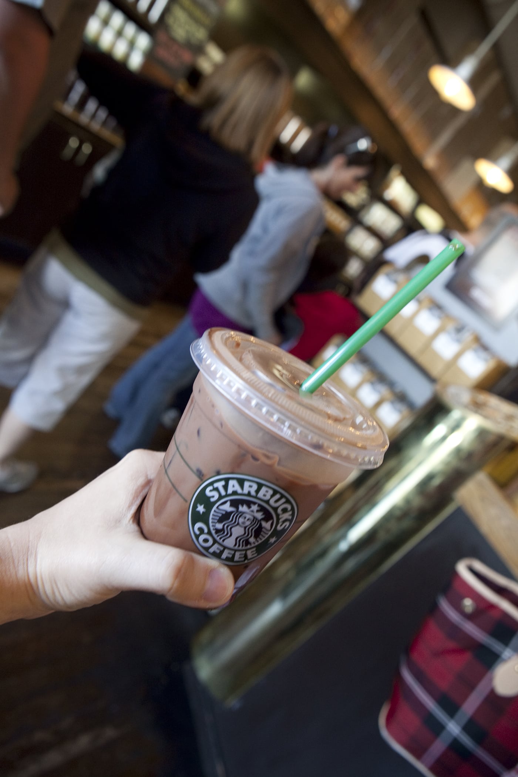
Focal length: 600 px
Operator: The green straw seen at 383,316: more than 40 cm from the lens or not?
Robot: No.
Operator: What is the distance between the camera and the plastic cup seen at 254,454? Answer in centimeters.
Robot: Approximately 26.4 cm.
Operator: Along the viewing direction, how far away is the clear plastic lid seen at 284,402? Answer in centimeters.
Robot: Approximately 26.3 cm.
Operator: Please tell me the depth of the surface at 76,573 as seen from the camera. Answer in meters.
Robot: Approximately 0.281 m.
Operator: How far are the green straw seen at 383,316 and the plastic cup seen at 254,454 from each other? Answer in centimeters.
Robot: Approximately 8.3 cm.
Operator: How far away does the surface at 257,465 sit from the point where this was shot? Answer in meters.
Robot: Approximately 0.265 m.
